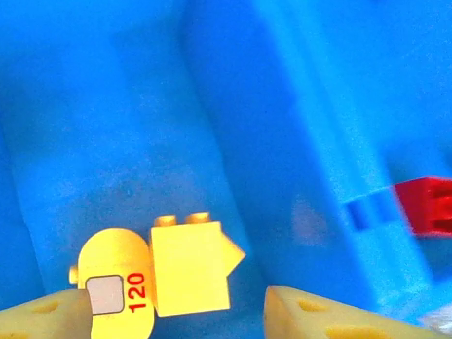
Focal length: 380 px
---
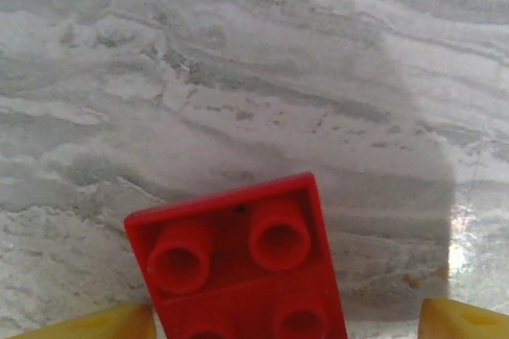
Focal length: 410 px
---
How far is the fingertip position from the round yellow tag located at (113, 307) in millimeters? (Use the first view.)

107 mm from the fingertips.

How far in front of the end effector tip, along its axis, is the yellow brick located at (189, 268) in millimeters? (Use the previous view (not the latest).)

The yellow brick located at (189, 268): 64 mm.

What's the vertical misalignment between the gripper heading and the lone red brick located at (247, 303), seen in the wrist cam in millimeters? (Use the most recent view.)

The lone red brick located at (247, 303) is 16 mm up.

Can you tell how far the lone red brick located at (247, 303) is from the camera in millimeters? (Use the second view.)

That's 76 mm.

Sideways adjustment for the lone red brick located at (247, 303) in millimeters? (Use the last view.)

Approximately 7 mm left.

